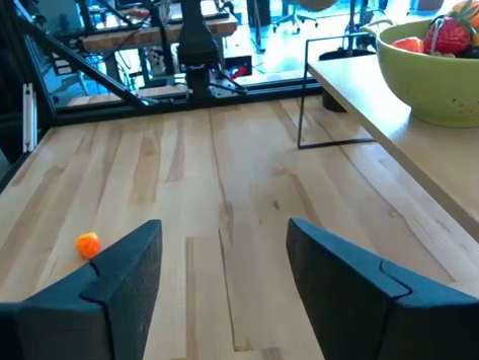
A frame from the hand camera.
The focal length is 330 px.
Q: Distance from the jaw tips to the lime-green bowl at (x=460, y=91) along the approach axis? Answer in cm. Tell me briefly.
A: Approximately 15.9 cm.
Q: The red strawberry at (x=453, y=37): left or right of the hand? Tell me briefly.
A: Easy: right.
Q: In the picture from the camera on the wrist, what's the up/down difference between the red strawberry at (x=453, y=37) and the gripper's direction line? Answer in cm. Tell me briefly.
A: Approximately 7.4 cm up.
